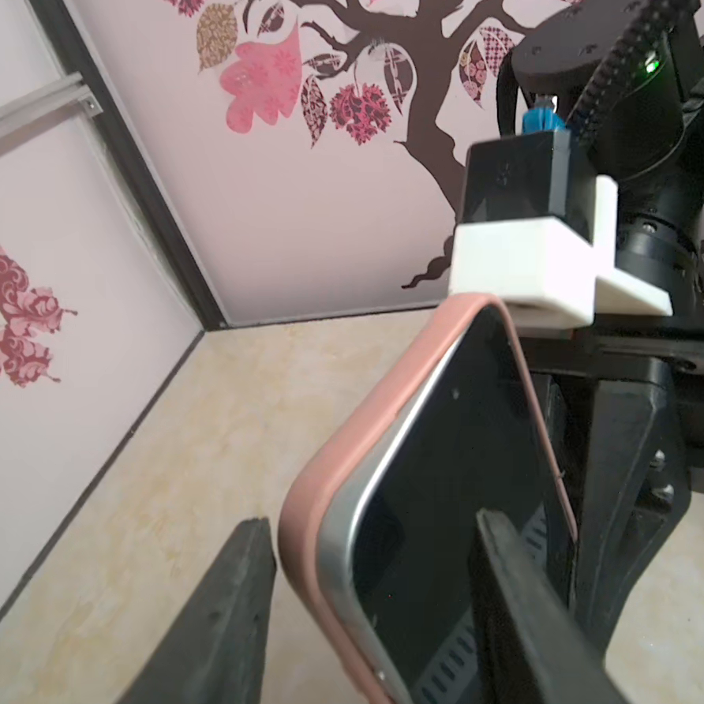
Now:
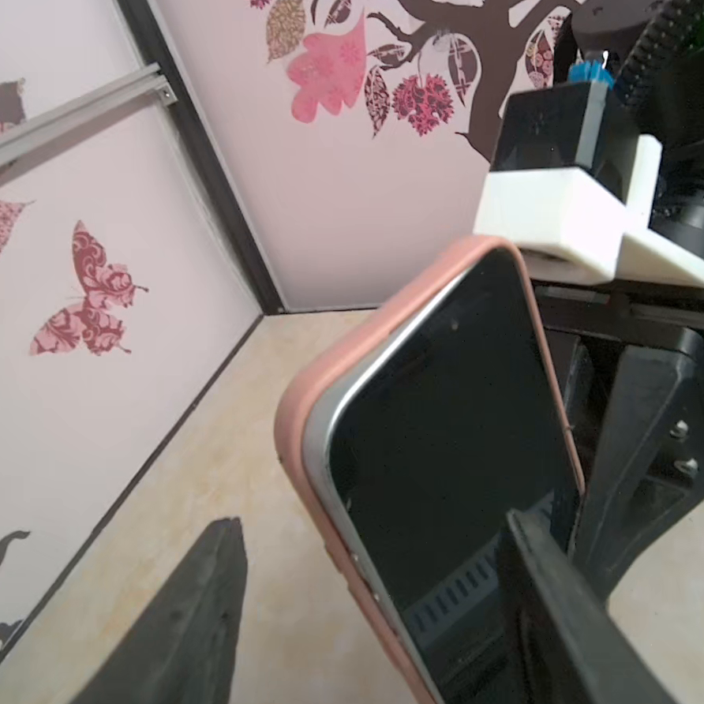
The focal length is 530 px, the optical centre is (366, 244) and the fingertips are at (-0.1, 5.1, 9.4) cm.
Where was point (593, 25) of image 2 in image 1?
[534, 65]
